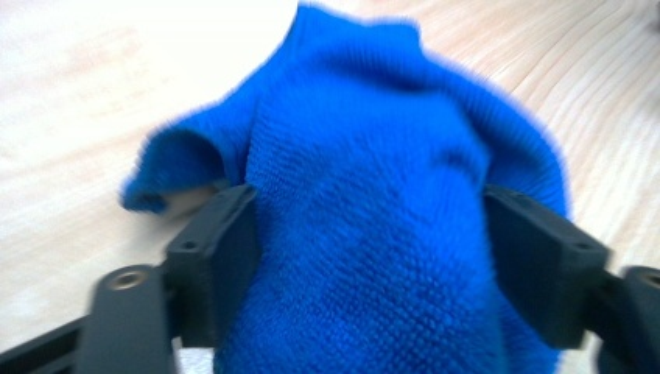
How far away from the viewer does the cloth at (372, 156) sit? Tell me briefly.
Looks like 7.6 cm.

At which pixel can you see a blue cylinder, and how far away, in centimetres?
I can't find the blue cylinder in this picture.

